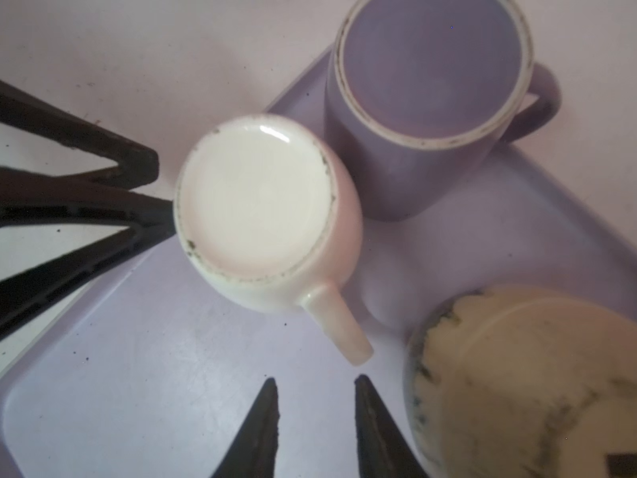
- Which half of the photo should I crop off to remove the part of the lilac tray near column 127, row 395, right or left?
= left
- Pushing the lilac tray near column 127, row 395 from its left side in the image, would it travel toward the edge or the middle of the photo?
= the middle
